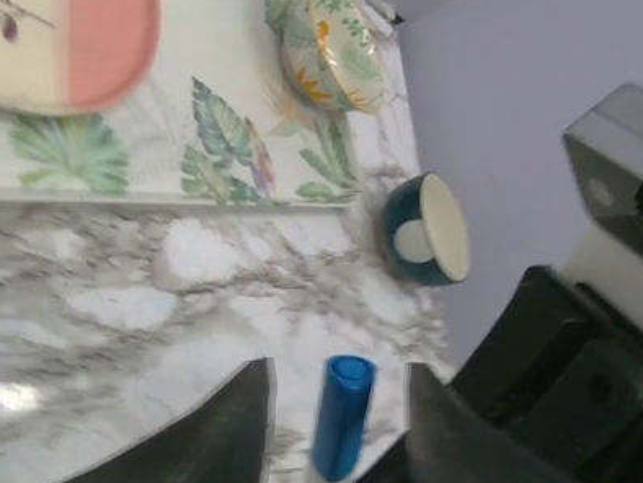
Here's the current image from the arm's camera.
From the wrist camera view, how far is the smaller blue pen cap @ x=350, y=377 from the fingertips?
0.007 m.
